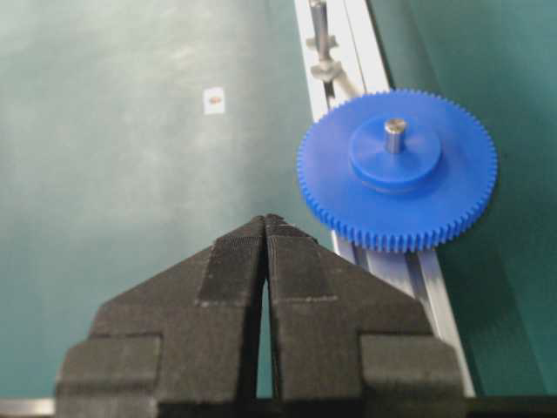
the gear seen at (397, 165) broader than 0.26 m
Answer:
no
